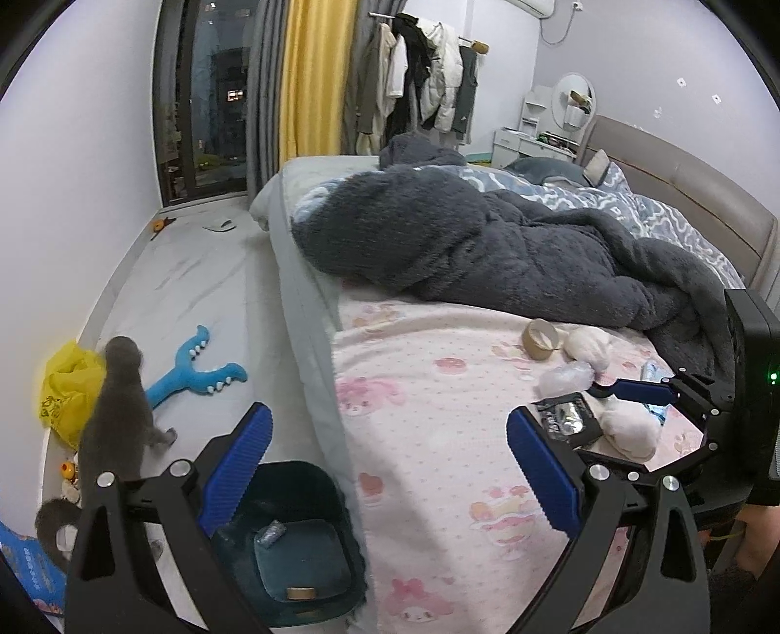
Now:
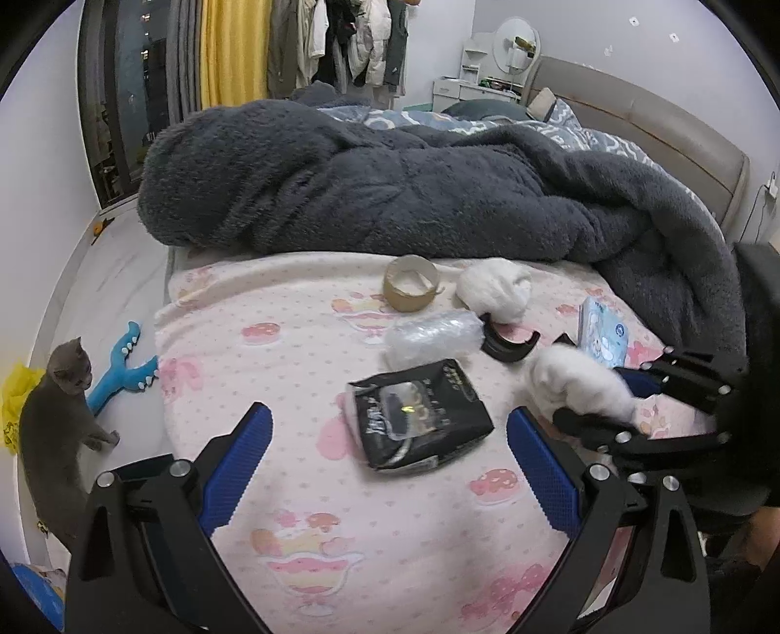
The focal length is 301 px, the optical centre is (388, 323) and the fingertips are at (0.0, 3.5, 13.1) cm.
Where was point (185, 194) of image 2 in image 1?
[381, 239]
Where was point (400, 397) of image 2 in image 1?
[565, 411]
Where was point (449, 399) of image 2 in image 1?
[581, 415]
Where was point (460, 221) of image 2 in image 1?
[568, 295]
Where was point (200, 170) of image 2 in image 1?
[399, 222]
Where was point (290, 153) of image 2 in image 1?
[466, 225]
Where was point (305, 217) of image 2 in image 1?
[469, 278]
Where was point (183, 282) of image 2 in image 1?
[359, 312]
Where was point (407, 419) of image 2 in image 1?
[570, 424]
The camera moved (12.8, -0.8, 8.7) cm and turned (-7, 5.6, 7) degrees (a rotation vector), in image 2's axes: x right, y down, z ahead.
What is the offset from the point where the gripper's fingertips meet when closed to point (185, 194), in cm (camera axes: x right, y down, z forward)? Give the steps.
In image 1: (381, 239)
Lens distortion: too large to triangulate
Depth ≈ 19.7 cm
Right of the camera ≈ -17.5 cm
Down from the camera ≈ -11.1 cm
Offset = (right, down, depth) - fingertips = (-17.5, -11.1, 19.7) - (0.0, 3.5, 13.1) = (-17.5, -14.6, 6.6) cm
Between the fingers? no
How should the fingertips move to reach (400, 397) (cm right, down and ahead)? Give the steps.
In image 1: (565, 411)
Lens distortion: too large to triangulate
Depth ≈ 14.8 cm
Right of the camera = (x - centre x) * depth / focal length = (400 - 388) * 14.8 / 301 = 0.6 cm
Down from the camera = (y - centre y) * depth / focal length = (397 - 323) * 14.8 / 301 = 3.6 cm
Offset = (right, down, depth) - fingertips = (0.6, 3.6, 14.8) - (0.0, 3.5, 13.1) = (0.6, 0.1, 1.7) cm
Between the fingers? no
